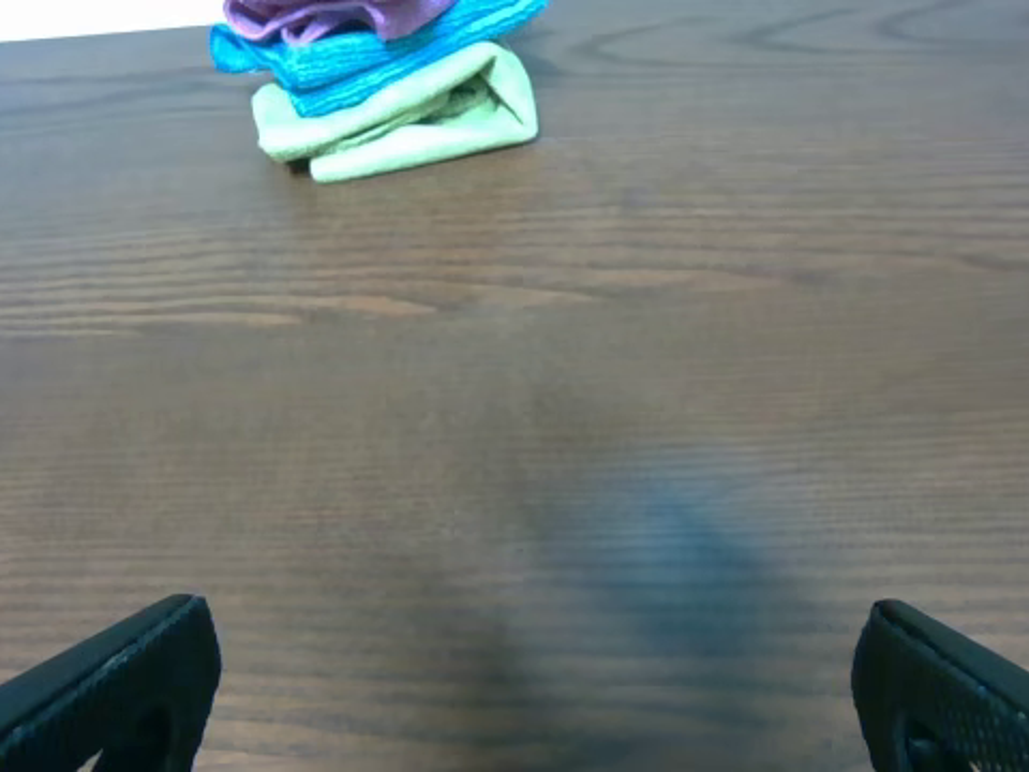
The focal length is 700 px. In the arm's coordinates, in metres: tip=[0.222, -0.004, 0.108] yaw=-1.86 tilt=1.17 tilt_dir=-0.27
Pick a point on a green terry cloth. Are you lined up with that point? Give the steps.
Green terry cloth: at (449, 114)
Spot straight below the gripper: below the picture
Error right in the picture ~ -0.050 m
Error up in the picture ~ 0.336 m
Picture right, in the arm's axes = (cos(yaw), sin(yaw)) = (cos(-1.86), sin(-1.86)) = (-0.285, -0.958)
Picture up, in the arm's axes = (-sin(yaw), cos(yaw)) = (0.958, -0.285)
Move = error right * picture right + error up * picture up = -0.050 * (-0.285, -0.958) + 0.336 * (0.958, -0.285) = (0.336, -0.048) m
New position = tip + move = (0.222, -0.004) + (0.336, -0.048) = (0.558, -0.052) m
Distance to move = sqrt(0.336**2 + (-0.048)**2) = 0.339 m
Lined up (within 0.02 m)? 0.339 >= 0.02, so no
